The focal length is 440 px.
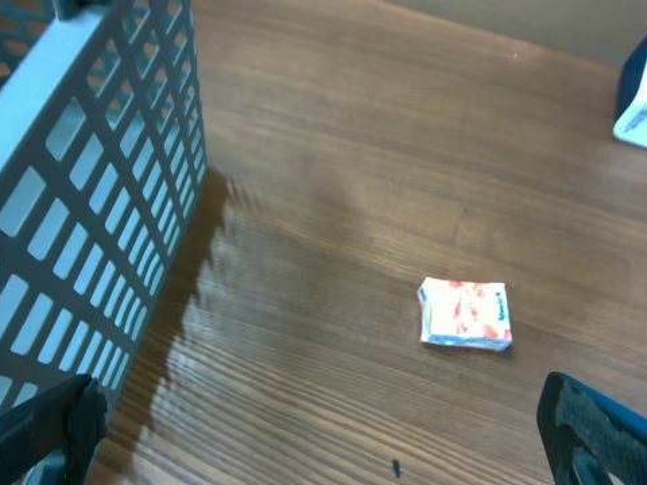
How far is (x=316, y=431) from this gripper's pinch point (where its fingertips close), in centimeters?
27.8

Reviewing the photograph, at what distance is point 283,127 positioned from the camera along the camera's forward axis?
485 millimetres

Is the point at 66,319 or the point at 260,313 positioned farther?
the point at 260,313

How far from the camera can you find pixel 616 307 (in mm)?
409

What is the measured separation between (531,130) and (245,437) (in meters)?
0.443

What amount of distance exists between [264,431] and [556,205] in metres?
0.364

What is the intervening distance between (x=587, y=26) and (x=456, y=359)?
0.463 metres

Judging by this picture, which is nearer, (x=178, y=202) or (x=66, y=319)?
(x=66, y=319)

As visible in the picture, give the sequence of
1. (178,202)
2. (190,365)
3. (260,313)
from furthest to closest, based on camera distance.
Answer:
(260,313)
(190,365)
(178,202)

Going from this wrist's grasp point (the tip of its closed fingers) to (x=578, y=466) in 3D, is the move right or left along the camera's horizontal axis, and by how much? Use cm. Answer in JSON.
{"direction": "right", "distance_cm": 5.0}

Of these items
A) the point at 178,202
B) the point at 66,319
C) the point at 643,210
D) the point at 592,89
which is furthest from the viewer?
the point at 592,89

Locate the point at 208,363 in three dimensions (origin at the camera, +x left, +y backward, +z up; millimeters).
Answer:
(97, -367, -101)

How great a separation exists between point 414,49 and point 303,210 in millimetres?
278

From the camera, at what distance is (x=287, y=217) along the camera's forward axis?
0.434m

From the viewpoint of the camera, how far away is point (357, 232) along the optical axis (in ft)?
1.414

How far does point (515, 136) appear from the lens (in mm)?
496

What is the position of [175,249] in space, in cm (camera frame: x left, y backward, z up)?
(12.8, -37.8, -0.6)

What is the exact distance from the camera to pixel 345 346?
379 mm

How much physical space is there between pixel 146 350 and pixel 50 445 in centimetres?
31.2

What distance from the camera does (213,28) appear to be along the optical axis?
55.1cm

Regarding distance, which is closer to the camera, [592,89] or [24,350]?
[24,350]

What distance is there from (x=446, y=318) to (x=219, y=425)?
203 mm

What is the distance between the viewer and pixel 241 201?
1.439 ft

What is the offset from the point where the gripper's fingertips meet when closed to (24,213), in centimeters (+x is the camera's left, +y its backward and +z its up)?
(11.2, -7.0, 4.5)

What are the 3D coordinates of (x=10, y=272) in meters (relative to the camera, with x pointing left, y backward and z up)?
(0.120, -0.164, -0.012)

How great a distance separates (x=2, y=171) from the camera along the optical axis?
0.411 ft

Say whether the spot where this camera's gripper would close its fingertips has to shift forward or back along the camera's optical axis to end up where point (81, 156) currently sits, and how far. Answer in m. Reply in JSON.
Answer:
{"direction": "forward", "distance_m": 0.098}
